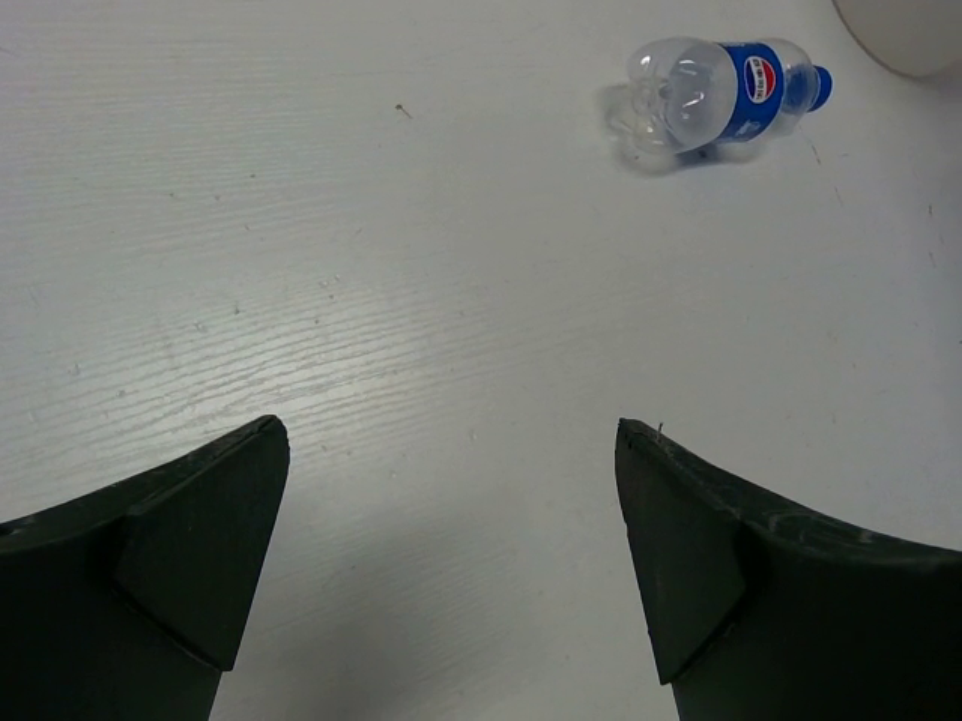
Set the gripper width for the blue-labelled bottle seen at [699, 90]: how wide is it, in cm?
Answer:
5.4 centimetres
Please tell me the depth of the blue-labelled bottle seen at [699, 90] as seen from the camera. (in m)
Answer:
0.338 metres
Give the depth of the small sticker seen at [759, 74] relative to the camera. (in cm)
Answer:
34.0 centimetres
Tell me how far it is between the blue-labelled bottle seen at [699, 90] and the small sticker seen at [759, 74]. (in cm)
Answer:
3.8 centimetres
